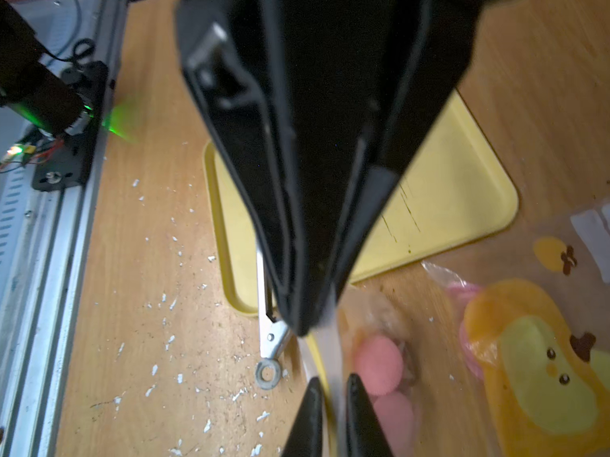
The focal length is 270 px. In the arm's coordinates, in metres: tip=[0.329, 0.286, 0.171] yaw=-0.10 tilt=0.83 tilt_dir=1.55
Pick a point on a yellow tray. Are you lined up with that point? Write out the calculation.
Yellow tray: pixel (452, 202)
Going straight down, the gripper lands at: (329, 390)
Offset right in the image ≈ 0.114 m
Offset up in the image ≈ 0.143 m
Image right, in the arm's axes = (cos(yaw), sin(yaw)) = (cos(-0.10), sin(-0.10)) = (0.995, -0.100)
Image up, in the arm's axes = (-sin(yaw), cos(yaw)) = (0.100, 0.995)
Move = offset right × image right + offset up × image up = 0.114 × (0.995, -0.100) + 0.143 × (0.100, 0.995) = (0.128, 0.131) m
New position = tip + move = (0.329, 0.286) + (0.128, 0.131) = (0.457, 0.417) m
Distance to move = √(0.128² + 0.131²) = 0.183 m
Lined up (within 0.02 m)? 0.183 ≥ 0.02, so no
